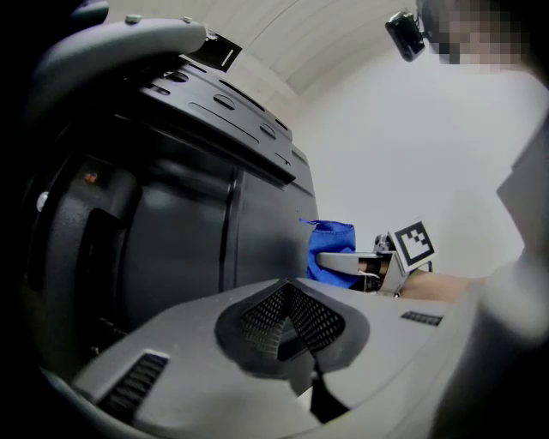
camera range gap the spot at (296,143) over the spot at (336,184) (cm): 30.0
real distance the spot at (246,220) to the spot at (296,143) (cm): 90.6
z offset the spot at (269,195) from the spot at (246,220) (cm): 5.7
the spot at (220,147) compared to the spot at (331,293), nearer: spot at (331,293)
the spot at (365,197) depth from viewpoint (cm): 47.3
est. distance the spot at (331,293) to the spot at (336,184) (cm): 60.4
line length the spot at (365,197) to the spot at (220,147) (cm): 55.4
